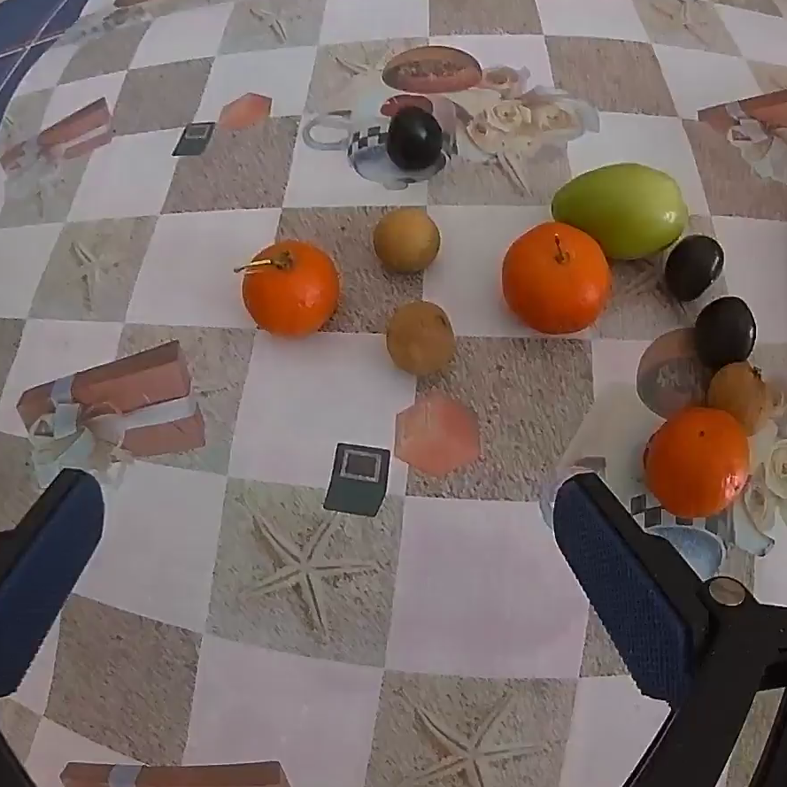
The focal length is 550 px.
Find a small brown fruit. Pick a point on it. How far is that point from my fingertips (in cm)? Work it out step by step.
Where the fingertips would meet: at (322, 455), depth: about 13.1 cm
Small brown fruit: at (420, 335), depth: about 18.4 cm
Forward = object depth - fingertip depth = 18.4 - 13.1 = 5.3 cm
Right of the fingertips: about 3.3 cm
Down from the fingertips: about -2.7 cm
Total distance = sqrt(forward^2 + right^2 + down^2) = sqrt(5.3^2 + 3.3^2 + (-2.7)^2) = 6.8 cm
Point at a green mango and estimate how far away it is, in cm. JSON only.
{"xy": [631, 207], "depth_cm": 17.2}
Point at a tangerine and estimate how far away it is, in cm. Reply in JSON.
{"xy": [695, 455], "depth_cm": 13.4}
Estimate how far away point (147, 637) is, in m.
0.174
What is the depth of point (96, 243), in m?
0.269
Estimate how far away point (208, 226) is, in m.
0.255
